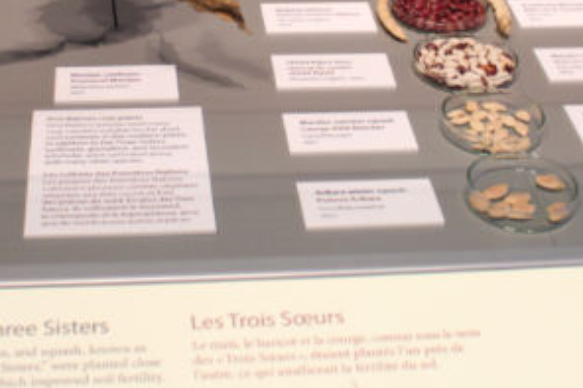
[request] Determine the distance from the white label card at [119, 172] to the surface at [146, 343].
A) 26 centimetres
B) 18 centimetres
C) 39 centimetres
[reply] B
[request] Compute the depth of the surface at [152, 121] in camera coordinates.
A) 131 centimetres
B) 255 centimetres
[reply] A
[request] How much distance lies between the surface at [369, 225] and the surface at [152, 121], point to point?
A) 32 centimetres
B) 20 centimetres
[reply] B
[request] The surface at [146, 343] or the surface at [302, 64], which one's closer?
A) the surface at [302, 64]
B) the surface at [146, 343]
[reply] B
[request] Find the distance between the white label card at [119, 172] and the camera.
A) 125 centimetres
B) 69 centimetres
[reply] A
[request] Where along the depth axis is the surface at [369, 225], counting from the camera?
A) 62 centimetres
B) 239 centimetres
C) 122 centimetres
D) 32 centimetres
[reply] C
